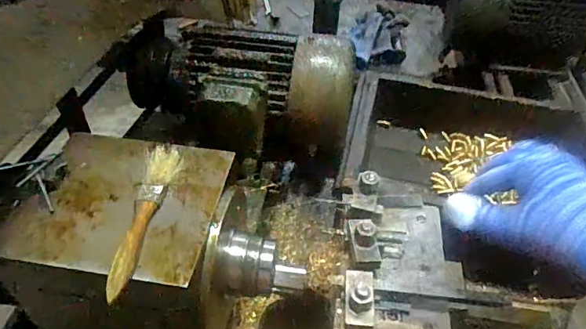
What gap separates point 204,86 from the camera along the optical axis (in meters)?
0.632

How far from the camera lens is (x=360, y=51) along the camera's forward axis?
2.891 feet

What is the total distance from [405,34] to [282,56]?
16.59 inches

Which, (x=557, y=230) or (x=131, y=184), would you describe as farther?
(x=131, y=184)

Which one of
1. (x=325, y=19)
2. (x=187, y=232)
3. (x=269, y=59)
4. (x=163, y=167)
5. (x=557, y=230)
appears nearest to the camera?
(x=557, y=230)

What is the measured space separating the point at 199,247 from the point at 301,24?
0.749 meters

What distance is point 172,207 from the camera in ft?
1.317

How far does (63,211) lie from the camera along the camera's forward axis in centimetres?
39.0

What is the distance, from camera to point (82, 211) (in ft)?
1.286

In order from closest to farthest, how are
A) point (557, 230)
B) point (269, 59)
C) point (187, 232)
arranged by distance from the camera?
point (557, 230) < point (187, 232) < point (269, 59)

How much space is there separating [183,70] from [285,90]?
0.158 meters

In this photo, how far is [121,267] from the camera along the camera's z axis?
347 mm

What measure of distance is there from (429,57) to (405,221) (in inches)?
20.87

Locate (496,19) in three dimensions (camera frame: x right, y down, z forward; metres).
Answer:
(0.387, -0.276, 0.868)

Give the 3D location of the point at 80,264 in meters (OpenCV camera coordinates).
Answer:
(-0.174, 0.082, 0.369)

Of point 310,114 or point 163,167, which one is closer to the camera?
point 163,167

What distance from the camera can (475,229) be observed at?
14.56 inches

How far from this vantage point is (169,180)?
416 millimetres

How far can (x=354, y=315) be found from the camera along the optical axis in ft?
1.336

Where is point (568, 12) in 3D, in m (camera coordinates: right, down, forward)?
(0.533, -0.295, 0.886)

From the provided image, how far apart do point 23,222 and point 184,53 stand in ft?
1.223

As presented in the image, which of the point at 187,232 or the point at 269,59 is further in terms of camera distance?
the point at 269,59

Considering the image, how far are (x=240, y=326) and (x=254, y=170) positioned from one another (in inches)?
10.68
